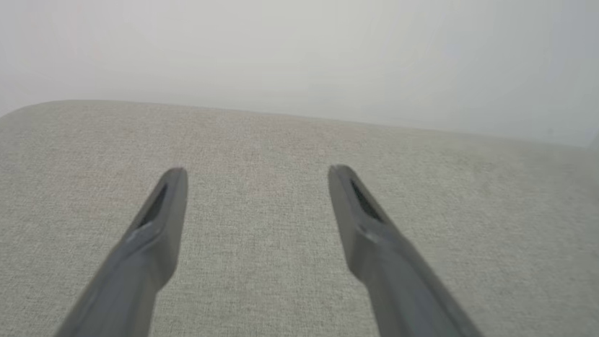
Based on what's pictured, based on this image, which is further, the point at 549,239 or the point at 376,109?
the point at 376,109

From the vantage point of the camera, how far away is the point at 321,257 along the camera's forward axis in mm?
274

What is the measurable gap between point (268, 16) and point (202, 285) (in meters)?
0.45

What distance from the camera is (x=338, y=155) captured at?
15.49 inches

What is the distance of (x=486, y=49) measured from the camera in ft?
2.10

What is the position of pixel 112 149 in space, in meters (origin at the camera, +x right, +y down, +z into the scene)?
(-0.196, -0.019, 0.355)

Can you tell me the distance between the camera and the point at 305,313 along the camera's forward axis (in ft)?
0.78

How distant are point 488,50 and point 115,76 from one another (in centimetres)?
65.8

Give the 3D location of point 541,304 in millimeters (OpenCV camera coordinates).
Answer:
(166, 93, 273)

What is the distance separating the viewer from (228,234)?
27.9 cm

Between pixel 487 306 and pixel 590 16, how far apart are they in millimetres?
632

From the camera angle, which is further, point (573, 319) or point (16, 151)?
point (16, 151)

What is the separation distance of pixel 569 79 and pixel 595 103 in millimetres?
91

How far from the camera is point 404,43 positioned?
2.017 feet

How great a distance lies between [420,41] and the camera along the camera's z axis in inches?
24.23

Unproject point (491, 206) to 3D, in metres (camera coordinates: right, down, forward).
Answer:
(0.175, 0.033, 0.355)

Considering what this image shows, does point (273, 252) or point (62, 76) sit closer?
point (273, 252)

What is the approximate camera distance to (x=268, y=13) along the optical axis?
1.818 feet

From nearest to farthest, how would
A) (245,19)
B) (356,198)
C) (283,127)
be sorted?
(356,198) < (283,127) < (245,19)

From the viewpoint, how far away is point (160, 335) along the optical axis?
8.36 inches

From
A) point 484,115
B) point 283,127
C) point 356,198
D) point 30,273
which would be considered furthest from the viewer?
point 484,115

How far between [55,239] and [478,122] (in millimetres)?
724

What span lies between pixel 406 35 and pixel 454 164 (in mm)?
294
